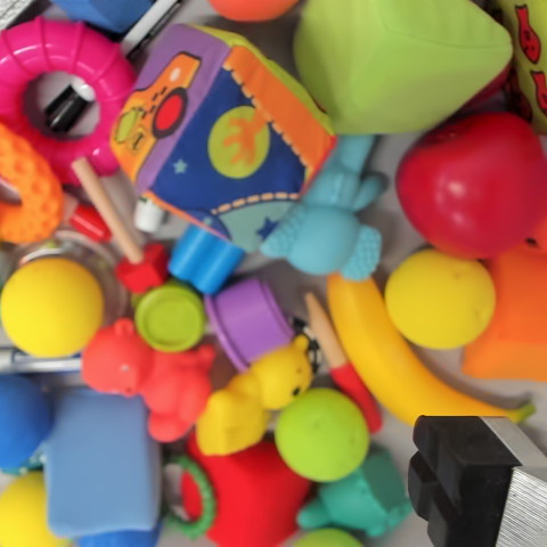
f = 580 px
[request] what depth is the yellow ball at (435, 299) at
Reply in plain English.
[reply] 13.3 inches.
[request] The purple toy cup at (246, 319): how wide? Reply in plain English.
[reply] 1.6 inches
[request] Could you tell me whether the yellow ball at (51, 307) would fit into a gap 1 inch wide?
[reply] No.
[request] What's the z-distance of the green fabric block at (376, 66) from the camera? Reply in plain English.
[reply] The camera is 10.4 inches from the green fabric block at (376, 66).
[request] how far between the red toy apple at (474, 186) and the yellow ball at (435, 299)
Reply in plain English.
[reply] That's roughly 2.9 inches.
